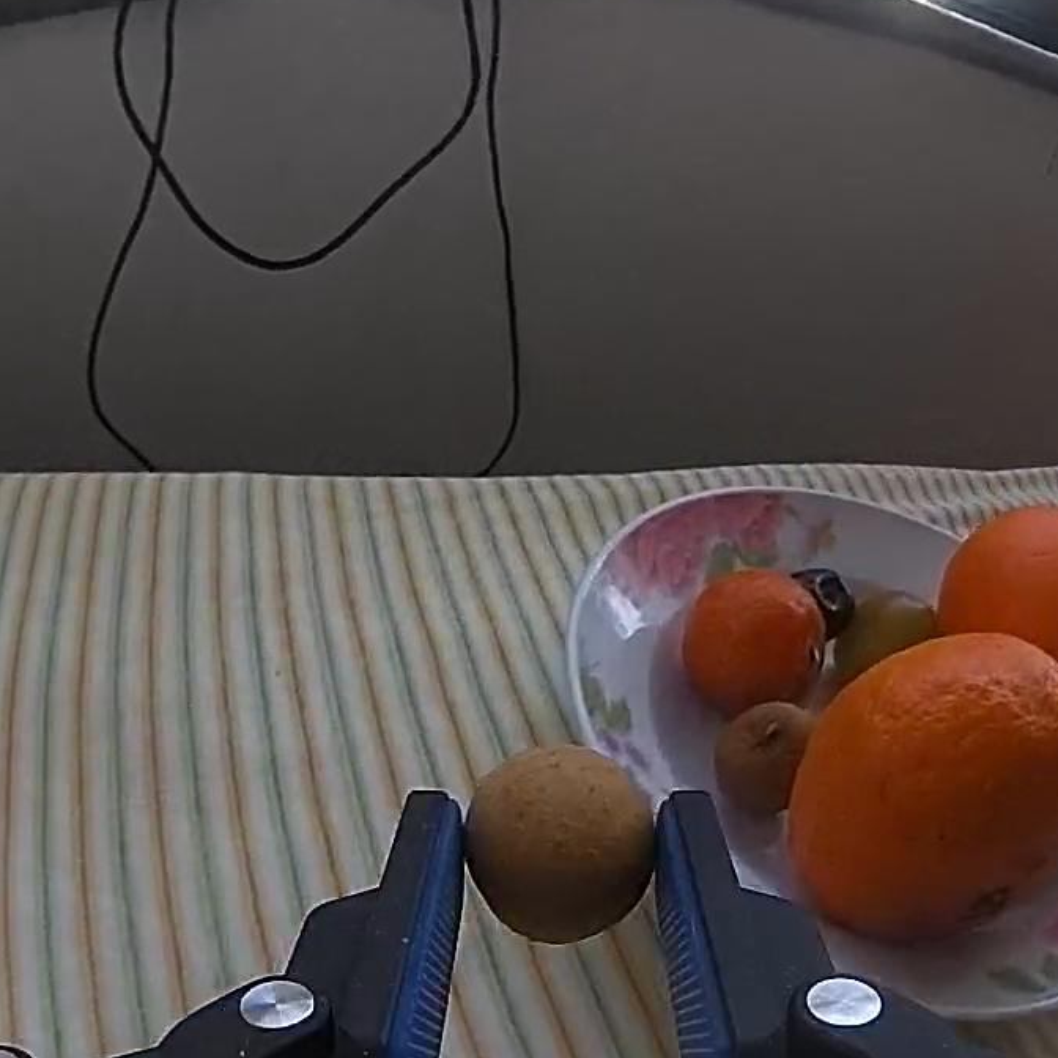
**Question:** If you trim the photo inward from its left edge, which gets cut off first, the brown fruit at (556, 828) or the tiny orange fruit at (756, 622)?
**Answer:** the brown fruit

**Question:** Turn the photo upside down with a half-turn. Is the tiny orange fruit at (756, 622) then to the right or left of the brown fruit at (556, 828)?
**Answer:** left

